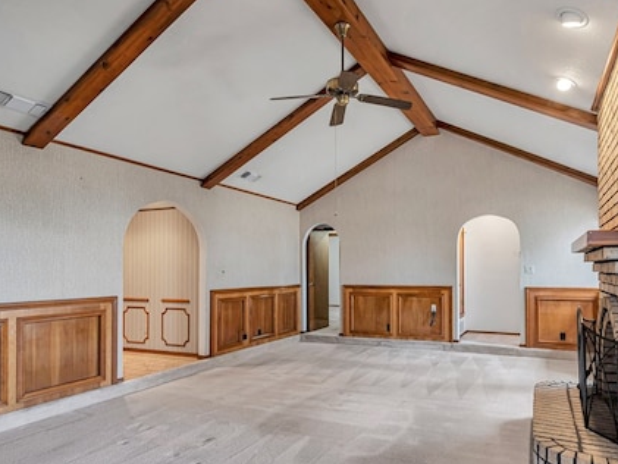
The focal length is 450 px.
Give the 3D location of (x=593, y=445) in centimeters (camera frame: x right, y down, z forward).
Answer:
(157, 118, 227)

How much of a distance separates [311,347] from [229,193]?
2.85m

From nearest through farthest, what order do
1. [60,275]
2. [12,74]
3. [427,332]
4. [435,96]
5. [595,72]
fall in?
[595,72]
[12,74]
[60,275]
[435,96]
[427,332]

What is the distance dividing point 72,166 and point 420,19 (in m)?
3.58

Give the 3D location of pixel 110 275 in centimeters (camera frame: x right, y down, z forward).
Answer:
(-208, 48, 516)

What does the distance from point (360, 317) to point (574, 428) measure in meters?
5.32

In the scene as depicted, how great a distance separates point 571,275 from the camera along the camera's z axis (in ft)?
20.1

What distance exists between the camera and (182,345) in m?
6.76

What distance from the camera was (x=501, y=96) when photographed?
14.3 ft

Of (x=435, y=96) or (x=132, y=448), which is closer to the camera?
(x=132, y=448)

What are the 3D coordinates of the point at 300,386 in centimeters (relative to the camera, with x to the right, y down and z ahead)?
(-8, 173, 503)

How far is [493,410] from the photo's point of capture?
3.94m

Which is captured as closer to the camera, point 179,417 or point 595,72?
point 595,72

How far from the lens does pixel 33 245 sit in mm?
4470

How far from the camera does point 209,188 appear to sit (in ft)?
21.5

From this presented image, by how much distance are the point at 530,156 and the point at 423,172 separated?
1.70 m

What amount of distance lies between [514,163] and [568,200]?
3.15 ft

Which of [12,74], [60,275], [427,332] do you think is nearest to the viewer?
[12,74]

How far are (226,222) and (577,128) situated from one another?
4728mm

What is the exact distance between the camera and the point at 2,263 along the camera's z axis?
4234 millimetres

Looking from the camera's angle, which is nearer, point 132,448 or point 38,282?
point 132,448

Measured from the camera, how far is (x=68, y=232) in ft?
15.6

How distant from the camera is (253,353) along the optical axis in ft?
23.0
